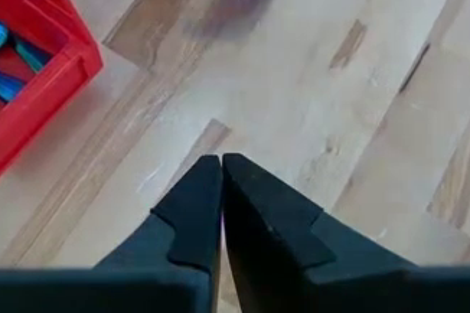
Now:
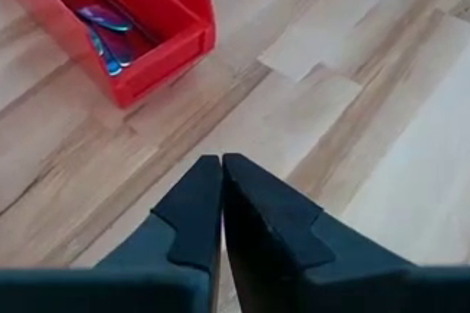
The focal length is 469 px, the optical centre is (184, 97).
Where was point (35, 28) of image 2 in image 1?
out of view
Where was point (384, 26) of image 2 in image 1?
out of view
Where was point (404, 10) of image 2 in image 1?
out of view
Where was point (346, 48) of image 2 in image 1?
out of view
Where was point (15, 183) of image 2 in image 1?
out of view
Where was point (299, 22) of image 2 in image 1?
out of view
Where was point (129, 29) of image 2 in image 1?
out of view
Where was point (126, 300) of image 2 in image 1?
on the gripper
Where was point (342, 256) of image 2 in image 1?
on the gripper
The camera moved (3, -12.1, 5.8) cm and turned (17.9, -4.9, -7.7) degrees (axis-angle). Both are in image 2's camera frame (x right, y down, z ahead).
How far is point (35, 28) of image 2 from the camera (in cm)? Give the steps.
Same point in image 1: out of view, so can't triangulate
Estimated depth ≈ 45.9 cm
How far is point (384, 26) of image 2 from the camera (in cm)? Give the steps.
Same point in image 1: out of view, so can't triangulate
Estimated depth ≈ 43.0 cm
